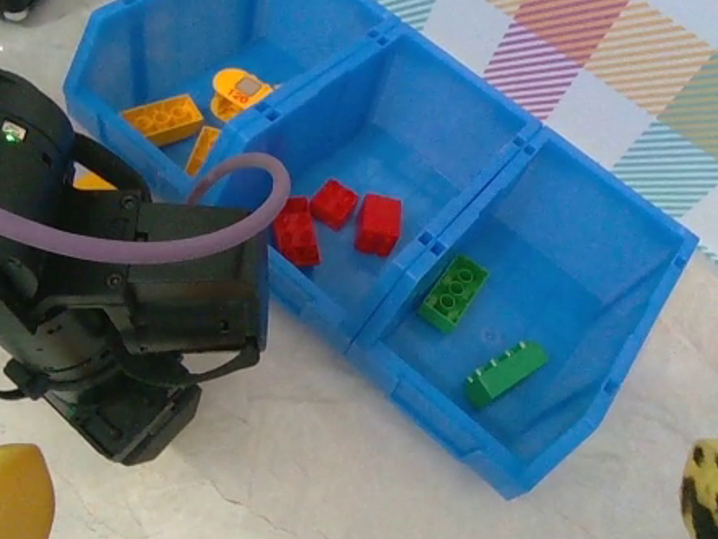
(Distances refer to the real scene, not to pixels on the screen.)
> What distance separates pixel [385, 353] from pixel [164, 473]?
Around 16.7 cm, point to point.
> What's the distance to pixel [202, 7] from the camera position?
Approximately 55.1 cm.
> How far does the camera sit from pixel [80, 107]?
Depth: 49.8 cm.
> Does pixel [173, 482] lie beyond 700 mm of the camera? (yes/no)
no
